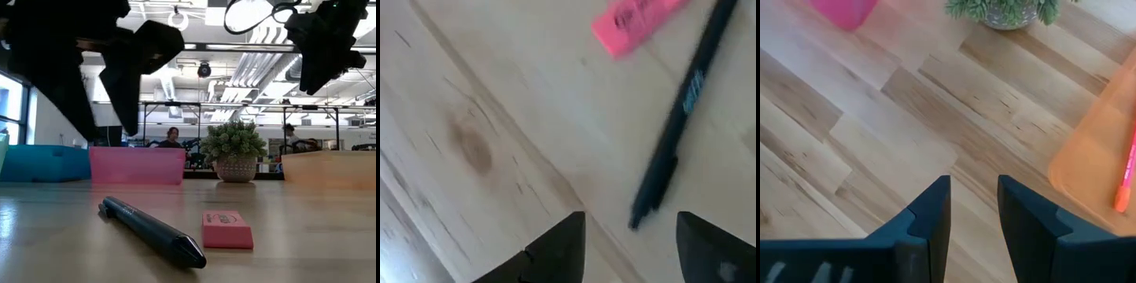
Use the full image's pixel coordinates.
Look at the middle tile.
Compute the distance along the gripper's forward axis from the finger tips to the pink eraser @ (635, 20). Measure in millimeters. A rough figure will do. Write numbers in words.
=> seventy-six millimetres
Is the black pen @ (681, 109) right of the gripper or left of it?
=> right
How much farther forward along the gripper's axis is the black pen @ (681, 109) than the fingertips? Measure in millimeters. A rough figure will do. Write numbers in words.
=> fifty-four millimetres
To center the gripper's aim on the black pen @ (681, 109), which vertical direction in the camera picture?
=> up
So if I just push forward from here, do I pass within 35 millimetres of the pink eraser @ (635, 20)?
=> no
